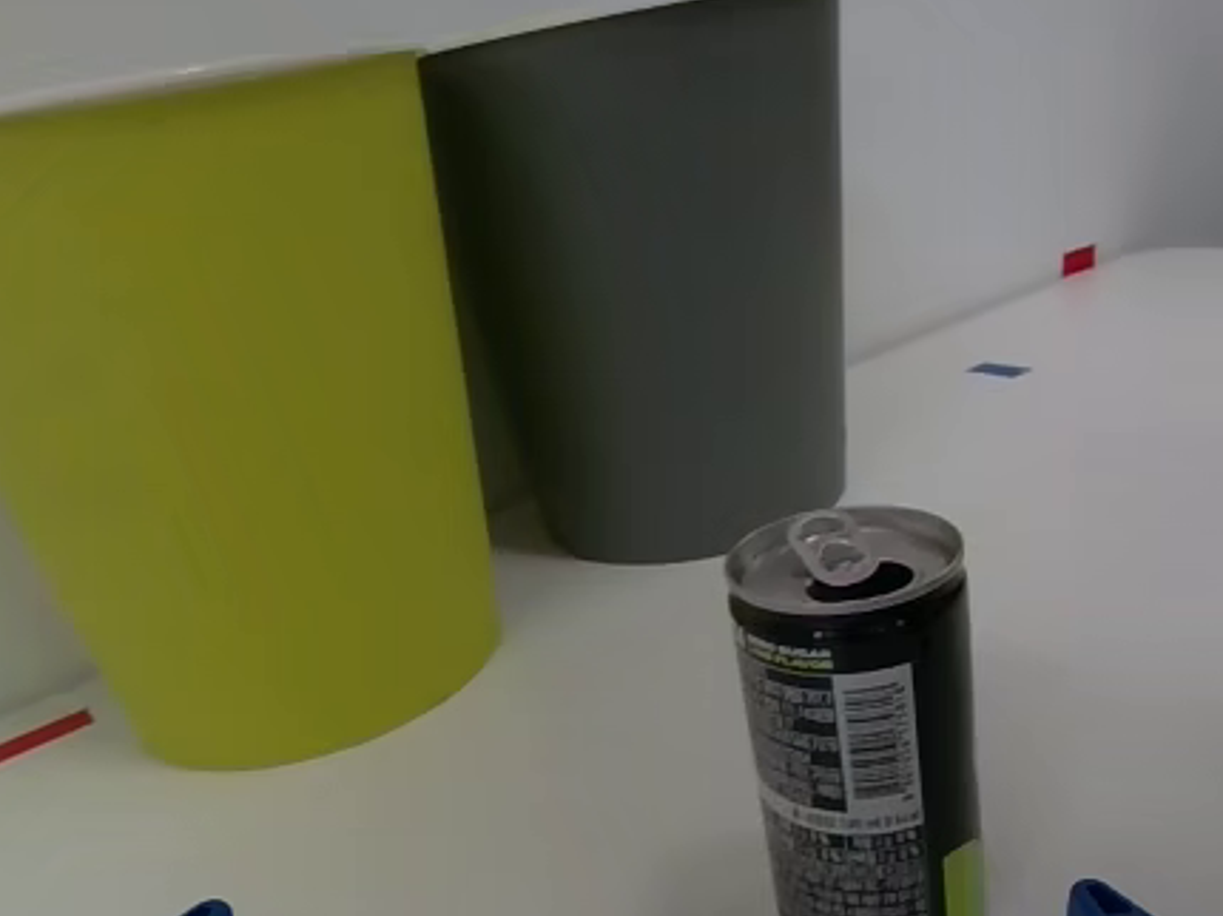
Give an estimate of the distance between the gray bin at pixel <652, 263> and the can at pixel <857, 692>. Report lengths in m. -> 0.271 m.
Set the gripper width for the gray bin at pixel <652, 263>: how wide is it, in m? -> 0.166 m.
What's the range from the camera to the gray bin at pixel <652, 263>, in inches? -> 17.6 in.
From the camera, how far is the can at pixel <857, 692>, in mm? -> 229 mm.
